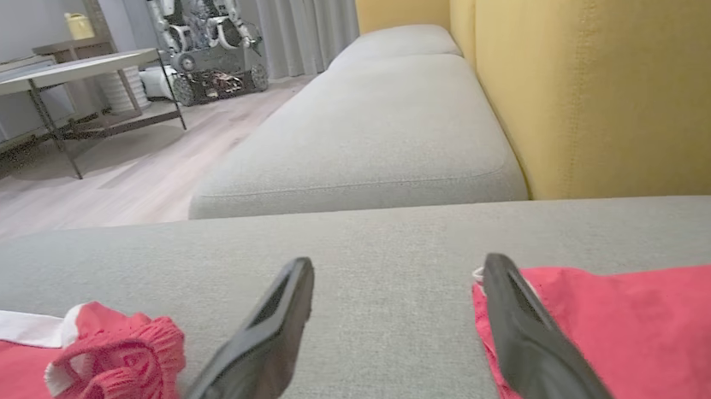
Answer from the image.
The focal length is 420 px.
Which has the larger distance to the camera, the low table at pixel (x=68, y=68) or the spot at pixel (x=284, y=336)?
the low table at pixel (x=68, y=68)
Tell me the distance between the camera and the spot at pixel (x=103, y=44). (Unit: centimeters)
around 305 cm
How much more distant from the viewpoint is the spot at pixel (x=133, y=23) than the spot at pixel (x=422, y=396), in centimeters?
around 364 cm
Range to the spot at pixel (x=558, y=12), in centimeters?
around 51 cm
